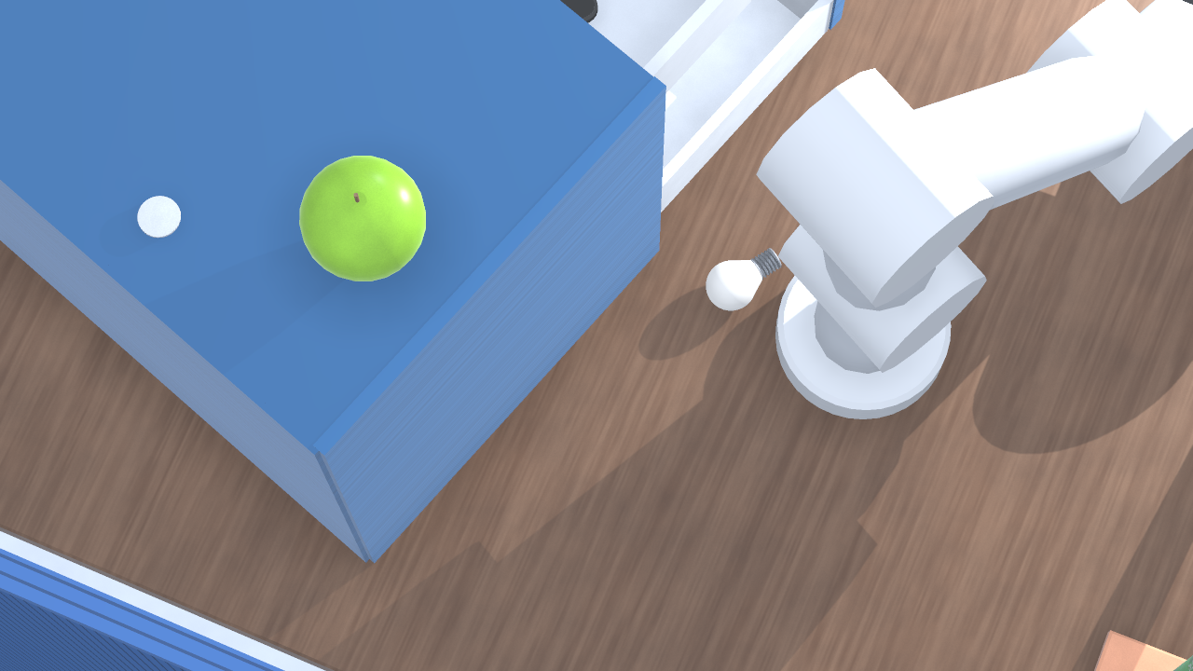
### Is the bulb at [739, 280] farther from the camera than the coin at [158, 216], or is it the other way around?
The bulb

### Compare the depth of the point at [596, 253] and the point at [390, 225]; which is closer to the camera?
The point at [390, 225]

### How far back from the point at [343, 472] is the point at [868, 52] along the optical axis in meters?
0.35 metres

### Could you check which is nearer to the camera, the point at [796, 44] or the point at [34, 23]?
The point at [34, 23]

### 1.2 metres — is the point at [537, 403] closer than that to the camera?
Nope

